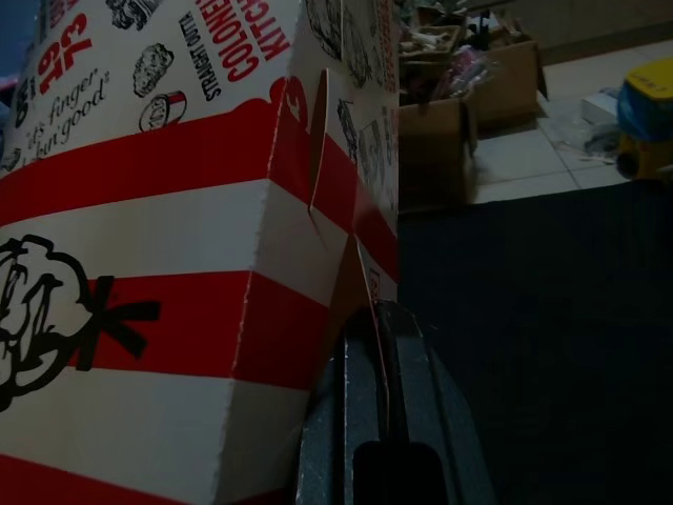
<question>What distance is pixel [186, 378] from the camera at?</question>
<answer>0.068m</answer>
<question>Estimate how far from the lens pixel [433, 415] is.</question>
<answer>0.068m</answer>
<question>Pixel [150, 193] is how far from the camera?</question>
<answer>0.091m</answer>
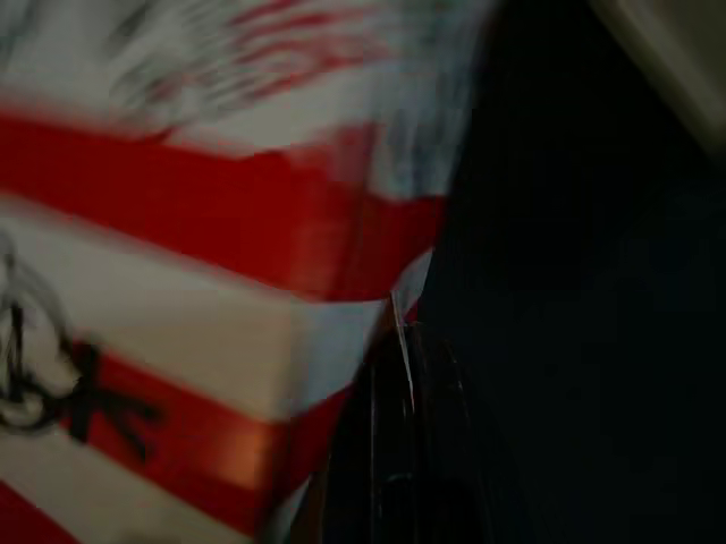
<question>What distance is pixel [246, 405] from the camera at?</question>
<answer>0.072m</answer>
<question>Estimate how far from the lens pixel [159, 347] is.</question>
<answer>0.075m</answer>
<question>Pixel [28, 367] is how far from the camera?</question>
<answer>0.085m</answer>
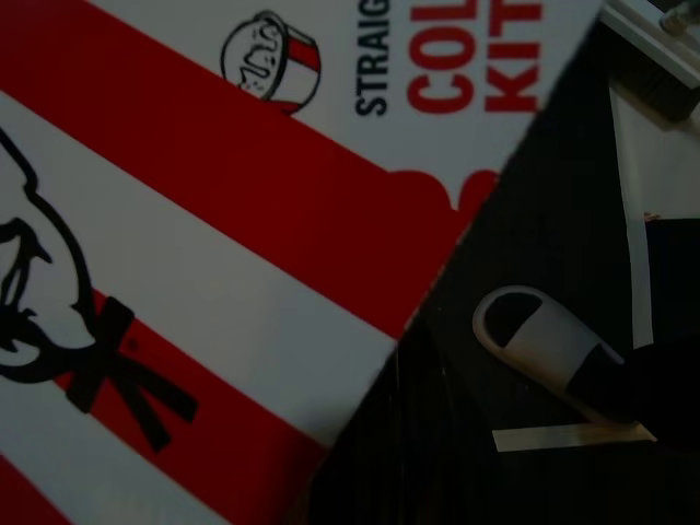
<question>What distance is pixel [302, 336] from the camera at?</question>
<answer>0.073m</answer>
<question>Estimate how far from the lens pixel [58, 248] is.</question>
<answer>0.082m</answer>
<question>Pixel [494, 284] is how far from the camera?</question>
<answer>0.575m</answer>
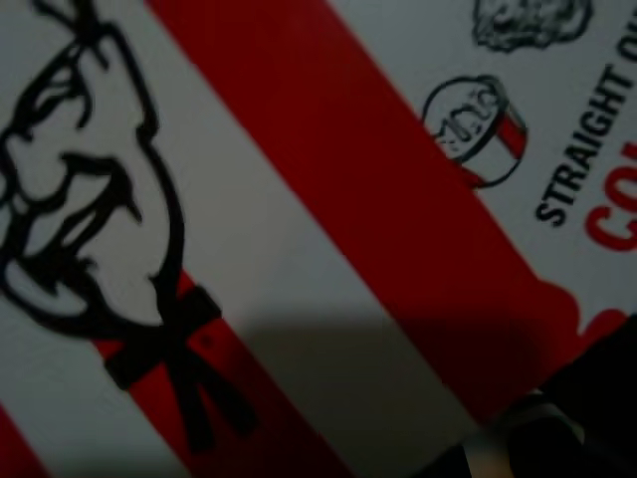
<question>What distance is pixel [253, 82] from the camera at?</question>
<answer>0.141m</answer>
<question>Estimate how far from the lens pixel [58, 262] is.</question>
<answer>0.149m</answer>
<question>Pixel [202, 42] is how far from the camera?</question>
<answer>0.148m</answer>
